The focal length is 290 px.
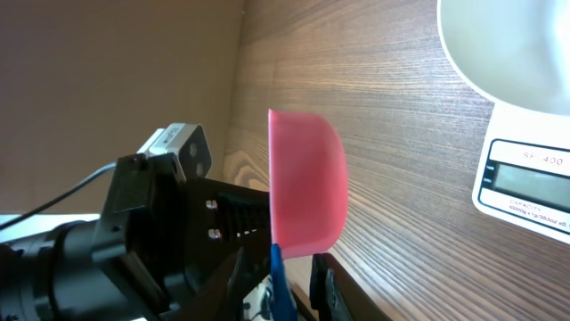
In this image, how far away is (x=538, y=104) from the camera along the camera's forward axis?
0.148 meters

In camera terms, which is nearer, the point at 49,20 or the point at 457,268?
the point at 457,268

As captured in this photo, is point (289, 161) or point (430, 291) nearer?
point (289, 161)

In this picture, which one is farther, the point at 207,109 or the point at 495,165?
the point at 207,109

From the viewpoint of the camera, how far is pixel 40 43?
2.052 feet

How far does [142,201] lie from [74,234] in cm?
4.7

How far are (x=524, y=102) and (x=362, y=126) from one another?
0.233 metres

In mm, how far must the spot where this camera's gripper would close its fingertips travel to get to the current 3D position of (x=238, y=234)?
64

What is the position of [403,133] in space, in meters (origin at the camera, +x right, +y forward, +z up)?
(0.137, 0.326, 0.030)

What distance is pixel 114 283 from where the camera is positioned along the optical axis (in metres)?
0.116

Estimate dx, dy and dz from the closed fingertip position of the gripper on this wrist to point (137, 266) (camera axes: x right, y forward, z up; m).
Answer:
(-0.059, 0.022, -0.008)

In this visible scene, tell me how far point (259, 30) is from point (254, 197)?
0.621 m

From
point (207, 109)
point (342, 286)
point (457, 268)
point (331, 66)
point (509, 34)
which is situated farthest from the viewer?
point (207, 109)

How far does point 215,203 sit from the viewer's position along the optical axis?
161 millimetres

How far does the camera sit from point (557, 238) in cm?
19.5

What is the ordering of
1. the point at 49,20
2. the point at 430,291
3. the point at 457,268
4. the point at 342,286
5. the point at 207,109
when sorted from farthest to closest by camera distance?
1. the point at 207,109
2. the point at 49,20
3. the point at 430,291
4. the point at 457,268
5. the point at 342,286

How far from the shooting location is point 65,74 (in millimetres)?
659

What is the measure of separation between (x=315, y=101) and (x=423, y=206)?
24.8cm

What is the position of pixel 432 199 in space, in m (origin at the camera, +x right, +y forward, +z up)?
(0.153, 0.292, -0.040)

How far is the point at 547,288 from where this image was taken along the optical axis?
21.1 centimetres

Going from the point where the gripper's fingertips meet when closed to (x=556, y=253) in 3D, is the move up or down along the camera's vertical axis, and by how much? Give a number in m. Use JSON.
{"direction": "down", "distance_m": 0.033}

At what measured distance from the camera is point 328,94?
450 millimetres

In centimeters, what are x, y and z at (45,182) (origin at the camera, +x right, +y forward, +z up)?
(-58.4, 70.7, -5.5)

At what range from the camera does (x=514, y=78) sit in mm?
178

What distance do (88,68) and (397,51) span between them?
2.251 feet

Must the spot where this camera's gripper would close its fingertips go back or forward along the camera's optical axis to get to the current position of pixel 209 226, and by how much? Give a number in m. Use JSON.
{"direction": "forward", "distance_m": 0.054}

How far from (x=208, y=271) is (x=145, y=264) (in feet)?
0.087
